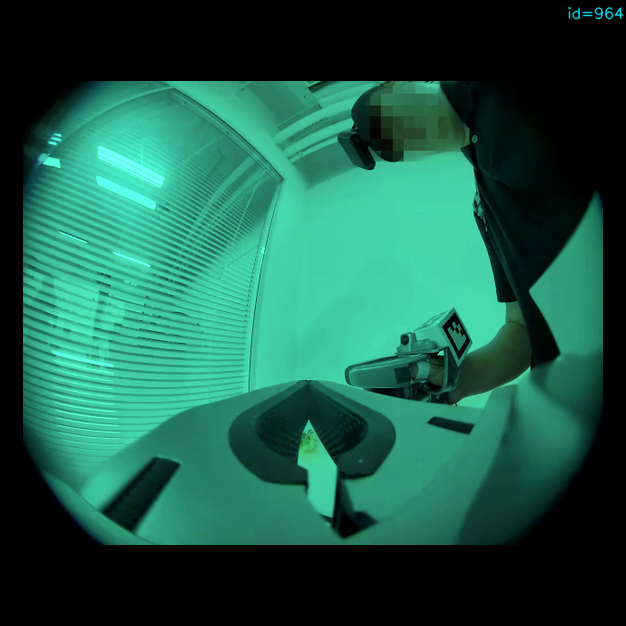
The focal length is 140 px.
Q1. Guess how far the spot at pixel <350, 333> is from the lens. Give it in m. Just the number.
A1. 0.598

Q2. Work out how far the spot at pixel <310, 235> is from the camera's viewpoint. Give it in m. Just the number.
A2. 0.879

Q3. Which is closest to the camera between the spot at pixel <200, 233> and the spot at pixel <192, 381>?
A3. spot at pixel <192, 381>

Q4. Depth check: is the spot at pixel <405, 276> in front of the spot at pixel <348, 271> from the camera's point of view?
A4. Yes

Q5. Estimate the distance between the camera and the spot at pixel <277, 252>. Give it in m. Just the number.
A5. 0.728

